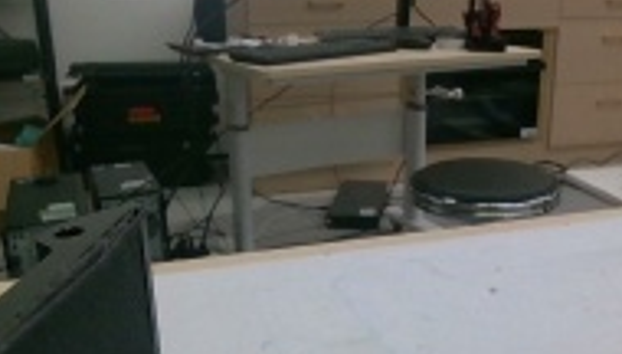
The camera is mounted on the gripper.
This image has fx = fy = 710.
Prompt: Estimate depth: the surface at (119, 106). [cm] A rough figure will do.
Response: 276

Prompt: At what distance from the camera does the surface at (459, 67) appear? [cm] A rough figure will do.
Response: 170

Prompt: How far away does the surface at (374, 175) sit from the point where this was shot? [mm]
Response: 2823

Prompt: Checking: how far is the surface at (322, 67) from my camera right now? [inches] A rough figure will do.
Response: 61

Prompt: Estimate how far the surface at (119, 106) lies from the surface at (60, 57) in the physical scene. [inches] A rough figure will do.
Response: 19

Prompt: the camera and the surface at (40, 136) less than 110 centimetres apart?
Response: No.

